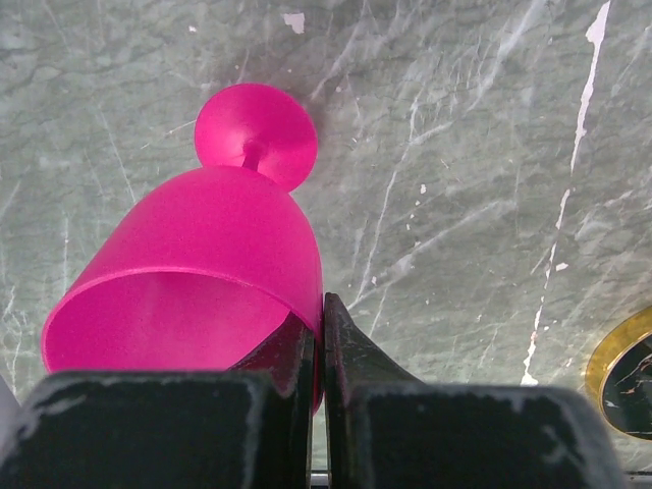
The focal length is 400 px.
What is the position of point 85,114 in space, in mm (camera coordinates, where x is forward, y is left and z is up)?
(268, 163, 90)

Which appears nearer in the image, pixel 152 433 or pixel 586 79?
pixel 152 433

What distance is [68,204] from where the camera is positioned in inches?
11.82

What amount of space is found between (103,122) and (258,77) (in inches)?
4.43

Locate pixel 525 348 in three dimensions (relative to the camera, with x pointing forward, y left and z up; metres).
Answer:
(0.345, -0.175, -0.089)

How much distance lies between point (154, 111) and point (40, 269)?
0.18 metres

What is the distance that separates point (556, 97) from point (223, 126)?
0.21m

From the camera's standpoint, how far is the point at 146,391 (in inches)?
1.37

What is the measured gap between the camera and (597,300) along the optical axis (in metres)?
0.32

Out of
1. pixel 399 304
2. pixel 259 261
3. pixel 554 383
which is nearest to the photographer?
pixel 259 261

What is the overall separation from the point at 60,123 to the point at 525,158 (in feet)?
1.05

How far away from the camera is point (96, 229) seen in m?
0.31

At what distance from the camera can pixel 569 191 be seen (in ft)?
0.91

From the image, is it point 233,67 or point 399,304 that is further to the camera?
point 399,304

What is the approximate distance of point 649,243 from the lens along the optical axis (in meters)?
0.29

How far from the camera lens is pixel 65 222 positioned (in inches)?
12.11

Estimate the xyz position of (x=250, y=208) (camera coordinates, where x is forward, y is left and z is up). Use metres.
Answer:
(0.124, 0.023, 0.012)

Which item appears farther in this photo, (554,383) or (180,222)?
(554,383)

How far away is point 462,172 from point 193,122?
0.19 m

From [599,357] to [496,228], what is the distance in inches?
6.31

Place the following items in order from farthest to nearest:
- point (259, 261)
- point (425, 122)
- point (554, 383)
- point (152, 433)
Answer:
point (554, 383)
point (425, 122)
point (259, 261)
point (152, 433)

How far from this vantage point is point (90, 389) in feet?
0.12

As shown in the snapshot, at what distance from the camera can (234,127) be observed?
0.22m
